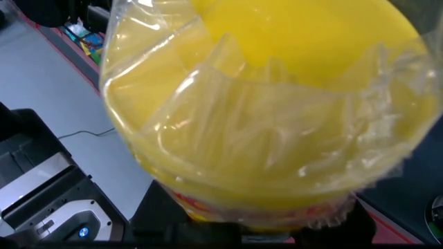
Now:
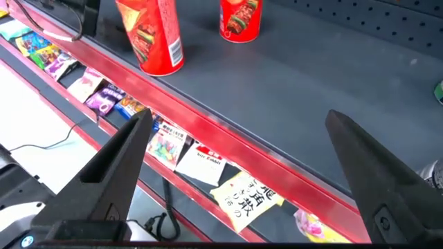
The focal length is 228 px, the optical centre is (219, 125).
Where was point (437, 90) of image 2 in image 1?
out of view
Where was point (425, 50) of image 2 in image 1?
out of view
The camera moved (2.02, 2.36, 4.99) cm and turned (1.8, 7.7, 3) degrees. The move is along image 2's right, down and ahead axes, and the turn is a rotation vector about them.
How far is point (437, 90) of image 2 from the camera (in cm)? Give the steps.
Same point in image 1: out of view, so can't triangulate
Estimated depth ≈ 29.6 cm
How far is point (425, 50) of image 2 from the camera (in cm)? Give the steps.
Same point in image 1: out of view, so can't triangulate
Estimated depth ≈ 35.1 cm
